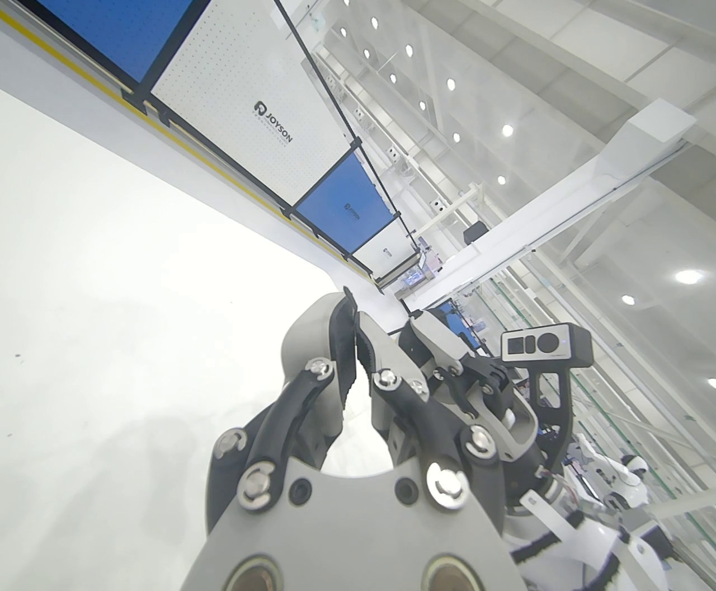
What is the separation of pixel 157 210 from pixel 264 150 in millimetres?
2137

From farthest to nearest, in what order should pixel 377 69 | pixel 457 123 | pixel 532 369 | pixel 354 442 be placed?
pixel 377 69 > pixel 457 123 > pixel 354 442 > pixel 532 369

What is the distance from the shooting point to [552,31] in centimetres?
239.0

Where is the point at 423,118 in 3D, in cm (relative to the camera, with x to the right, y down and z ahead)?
(141.4, -377.4, 491.3)

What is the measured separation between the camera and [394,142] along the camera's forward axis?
16.524 ft

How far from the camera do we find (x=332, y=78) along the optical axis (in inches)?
198.03

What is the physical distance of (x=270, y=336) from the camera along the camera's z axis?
1.286 ft

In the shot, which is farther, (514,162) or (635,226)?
(514,162)

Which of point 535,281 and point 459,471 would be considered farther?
point 535,281

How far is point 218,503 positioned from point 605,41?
3969 mm

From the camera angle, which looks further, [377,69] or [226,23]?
[377,69]

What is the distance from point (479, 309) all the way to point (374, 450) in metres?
4.750

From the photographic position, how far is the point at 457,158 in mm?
4822

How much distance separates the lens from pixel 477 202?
4.528 meters

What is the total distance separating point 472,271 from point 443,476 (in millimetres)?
3529

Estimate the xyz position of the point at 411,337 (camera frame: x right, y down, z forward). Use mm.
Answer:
(50, 21, 210)

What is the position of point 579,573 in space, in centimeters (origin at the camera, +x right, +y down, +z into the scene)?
(15.6, 17.7, 15.8)

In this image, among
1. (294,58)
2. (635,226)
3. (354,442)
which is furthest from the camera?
(635,226)

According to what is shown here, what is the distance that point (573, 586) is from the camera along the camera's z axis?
0.522ft

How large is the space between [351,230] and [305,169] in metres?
1.006

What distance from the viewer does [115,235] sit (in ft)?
0.871

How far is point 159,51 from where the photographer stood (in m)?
1.448

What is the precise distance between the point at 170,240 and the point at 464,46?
501.2 cm
